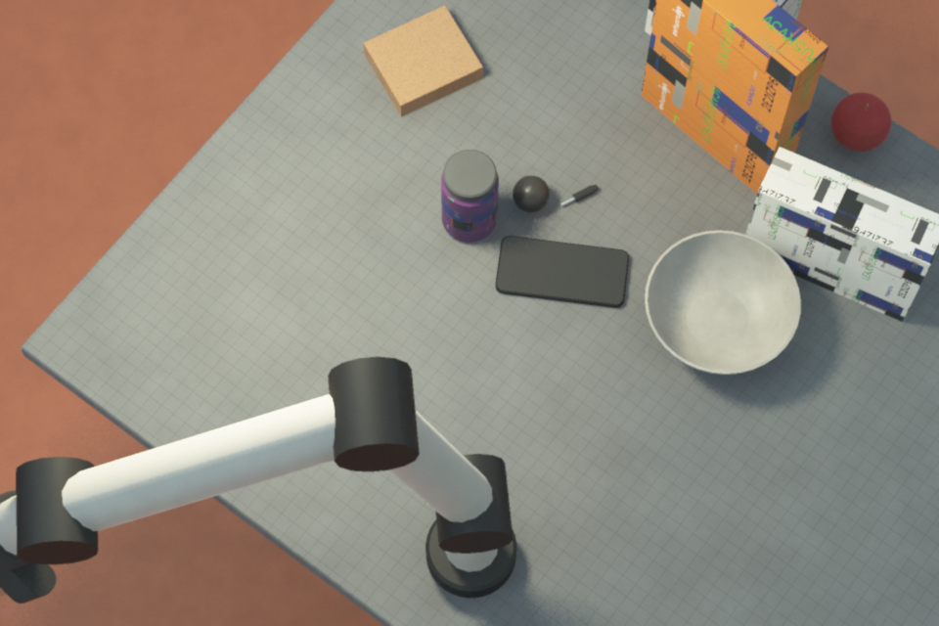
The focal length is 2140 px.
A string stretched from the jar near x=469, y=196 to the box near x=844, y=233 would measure 0.41 m.
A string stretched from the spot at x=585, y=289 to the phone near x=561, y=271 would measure 0.03 m.
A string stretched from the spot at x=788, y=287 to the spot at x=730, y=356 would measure 0.10 m.
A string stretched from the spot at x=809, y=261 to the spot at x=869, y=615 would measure 0.40 m.
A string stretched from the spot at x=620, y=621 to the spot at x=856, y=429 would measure 0.35 m.
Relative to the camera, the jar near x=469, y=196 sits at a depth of 2.36 m.
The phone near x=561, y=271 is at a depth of 2.44 m.
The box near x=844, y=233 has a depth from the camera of 2.31 m.
